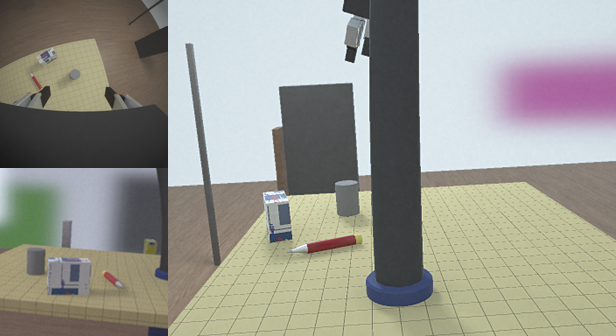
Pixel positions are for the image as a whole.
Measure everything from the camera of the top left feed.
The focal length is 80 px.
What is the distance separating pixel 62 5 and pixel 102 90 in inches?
74.52

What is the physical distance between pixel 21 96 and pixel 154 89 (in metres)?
2.708

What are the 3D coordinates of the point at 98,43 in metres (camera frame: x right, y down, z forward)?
(0.270, -0.720, 1.334)

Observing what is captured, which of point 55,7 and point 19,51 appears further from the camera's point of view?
point 55,7

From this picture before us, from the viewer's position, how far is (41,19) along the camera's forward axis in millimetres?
1083

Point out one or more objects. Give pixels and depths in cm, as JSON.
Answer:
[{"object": "box", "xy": [47, 57], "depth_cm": 34.9}, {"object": "marker", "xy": [36, 81], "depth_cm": 39.3}, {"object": "cylinder", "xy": [75, 74], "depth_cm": 38.7}]

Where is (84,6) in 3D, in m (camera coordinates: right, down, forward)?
(0.048, -1.712, 1.256)

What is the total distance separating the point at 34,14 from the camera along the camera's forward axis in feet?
3.387

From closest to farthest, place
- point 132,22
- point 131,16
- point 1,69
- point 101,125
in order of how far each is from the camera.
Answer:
1. point 101,125
2. point 1,69
3. point 132,22
4. point 131,16

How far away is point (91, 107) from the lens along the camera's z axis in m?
0.483

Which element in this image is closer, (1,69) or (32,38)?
(1,69)

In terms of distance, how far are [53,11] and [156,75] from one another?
3.017 meters

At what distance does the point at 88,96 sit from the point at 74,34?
1204mm

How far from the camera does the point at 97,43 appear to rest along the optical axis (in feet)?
4.362

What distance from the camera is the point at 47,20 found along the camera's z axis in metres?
1.111

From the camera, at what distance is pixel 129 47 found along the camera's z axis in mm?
1497

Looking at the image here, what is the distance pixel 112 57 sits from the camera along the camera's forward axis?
139.8 cm

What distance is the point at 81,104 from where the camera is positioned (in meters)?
0.468
